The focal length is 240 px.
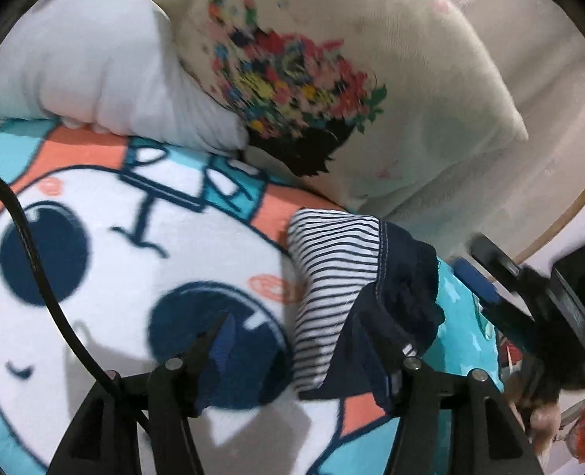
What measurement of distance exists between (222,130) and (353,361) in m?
0.25

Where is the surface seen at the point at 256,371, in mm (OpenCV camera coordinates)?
(-25, 93, 148)

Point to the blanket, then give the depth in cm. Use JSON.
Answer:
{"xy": [100, 232], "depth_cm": 14.7}

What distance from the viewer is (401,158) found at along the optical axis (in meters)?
0.23

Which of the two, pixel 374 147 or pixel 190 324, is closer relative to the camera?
pixel 190 324

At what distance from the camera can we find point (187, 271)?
0.560 feet

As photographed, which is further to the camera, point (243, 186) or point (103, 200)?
point (243, 186)

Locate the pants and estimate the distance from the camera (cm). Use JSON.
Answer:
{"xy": [359, 295], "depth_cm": 17.1}

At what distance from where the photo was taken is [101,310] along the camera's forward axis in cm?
11.7

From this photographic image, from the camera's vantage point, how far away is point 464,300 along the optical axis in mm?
397

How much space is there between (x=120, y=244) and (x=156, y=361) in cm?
9.3

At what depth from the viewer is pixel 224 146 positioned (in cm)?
25.5

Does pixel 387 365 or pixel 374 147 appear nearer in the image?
pixel 387 365

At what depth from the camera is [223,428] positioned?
11.0 cm

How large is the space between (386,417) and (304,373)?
0.343ft

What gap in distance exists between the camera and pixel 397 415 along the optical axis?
0.06 meters

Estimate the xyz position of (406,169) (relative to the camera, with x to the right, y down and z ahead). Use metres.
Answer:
(0.131, -0.080, 0.249)

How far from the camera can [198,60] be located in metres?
0.18
